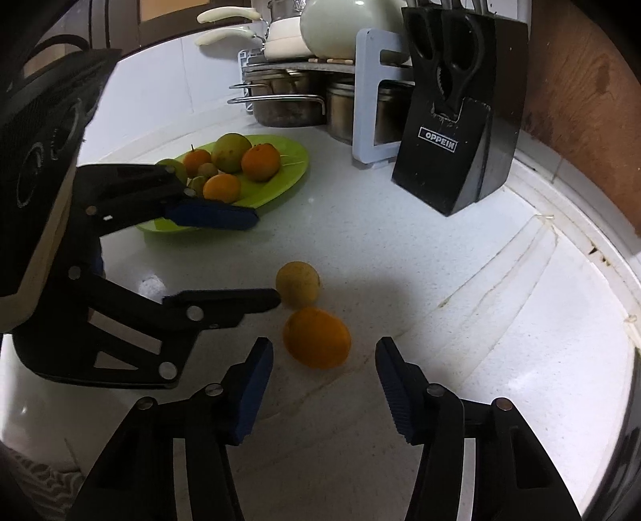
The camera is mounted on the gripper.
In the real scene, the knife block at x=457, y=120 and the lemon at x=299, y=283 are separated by 19.3 cm, point to point.
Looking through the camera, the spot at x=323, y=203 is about 23.1 cm away.
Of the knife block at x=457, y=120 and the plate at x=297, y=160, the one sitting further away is the plate.
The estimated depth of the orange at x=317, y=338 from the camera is 11.9 cm.
